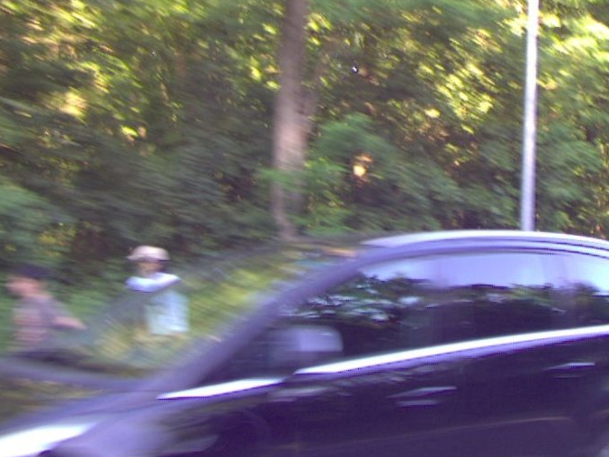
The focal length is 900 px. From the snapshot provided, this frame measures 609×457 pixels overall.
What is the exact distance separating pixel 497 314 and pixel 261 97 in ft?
34.9

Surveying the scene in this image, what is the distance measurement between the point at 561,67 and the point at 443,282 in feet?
38.3

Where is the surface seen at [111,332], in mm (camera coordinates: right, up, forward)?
(-998, -524, 4737)

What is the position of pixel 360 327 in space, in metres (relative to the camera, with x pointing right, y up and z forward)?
(0.31, -0.52, 4.85)

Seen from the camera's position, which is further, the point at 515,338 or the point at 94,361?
the point at 515,338

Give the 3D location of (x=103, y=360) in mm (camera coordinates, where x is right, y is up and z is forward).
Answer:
(-786, -501, 3579)

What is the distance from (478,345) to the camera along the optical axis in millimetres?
4166

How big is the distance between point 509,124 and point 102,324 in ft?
40.5

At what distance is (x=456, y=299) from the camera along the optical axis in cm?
417

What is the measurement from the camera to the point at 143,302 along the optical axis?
4682mm

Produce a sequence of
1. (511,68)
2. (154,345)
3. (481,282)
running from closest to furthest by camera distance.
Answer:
(154,345) → (481,282) → (511,68)

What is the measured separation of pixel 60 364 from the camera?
141 inches

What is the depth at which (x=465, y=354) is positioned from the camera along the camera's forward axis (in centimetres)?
408

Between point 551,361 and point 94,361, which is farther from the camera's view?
point 551,361

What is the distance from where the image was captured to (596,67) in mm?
16170

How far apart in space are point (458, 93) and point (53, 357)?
1230 centimetres

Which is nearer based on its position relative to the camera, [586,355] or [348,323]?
[586,355]

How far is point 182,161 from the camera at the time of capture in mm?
12923

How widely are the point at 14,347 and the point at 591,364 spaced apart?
9.48 ft

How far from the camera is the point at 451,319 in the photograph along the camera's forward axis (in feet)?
13.7

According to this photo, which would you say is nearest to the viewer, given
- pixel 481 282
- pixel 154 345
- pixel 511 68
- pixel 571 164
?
pixel 154 345

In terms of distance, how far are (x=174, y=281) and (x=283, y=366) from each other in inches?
40.0

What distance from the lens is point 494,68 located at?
14.2 metres
